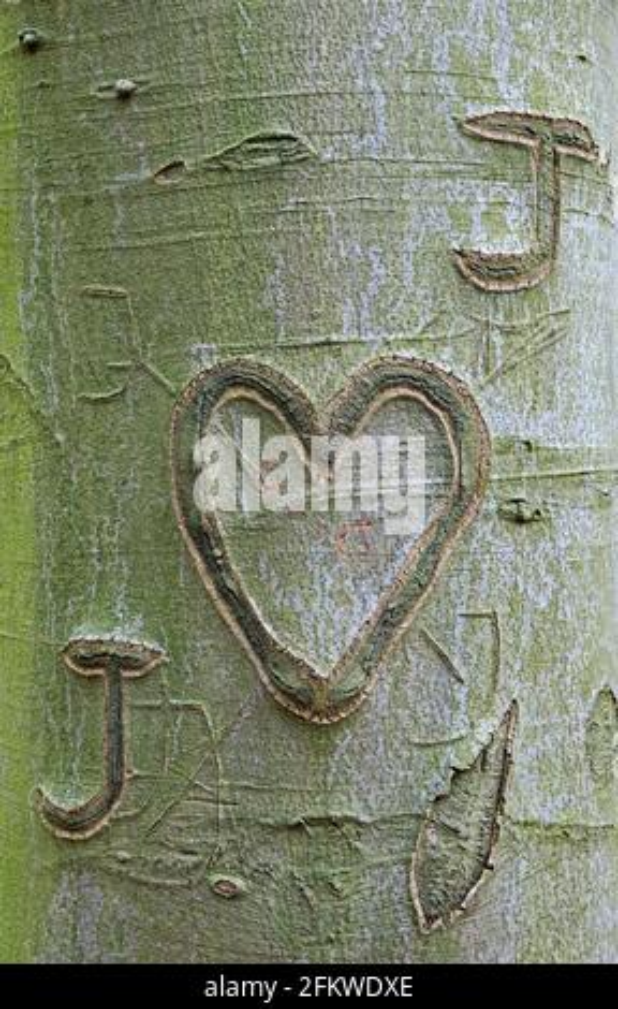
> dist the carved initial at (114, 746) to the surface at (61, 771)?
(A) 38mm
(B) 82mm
(A)
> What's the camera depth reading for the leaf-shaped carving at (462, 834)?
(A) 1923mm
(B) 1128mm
(B)
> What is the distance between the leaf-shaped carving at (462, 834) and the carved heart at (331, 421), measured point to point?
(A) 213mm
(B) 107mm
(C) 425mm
(A)
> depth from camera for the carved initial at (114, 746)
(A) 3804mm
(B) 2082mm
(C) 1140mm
(C)
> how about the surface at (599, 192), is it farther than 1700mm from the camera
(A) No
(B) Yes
(A)
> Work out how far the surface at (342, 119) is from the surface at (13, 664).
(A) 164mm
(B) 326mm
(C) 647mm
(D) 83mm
(B)
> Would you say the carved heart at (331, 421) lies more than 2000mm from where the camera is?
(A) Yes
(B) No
(B)
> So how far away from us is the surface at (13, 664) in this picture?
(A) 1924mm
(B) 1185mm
(B)
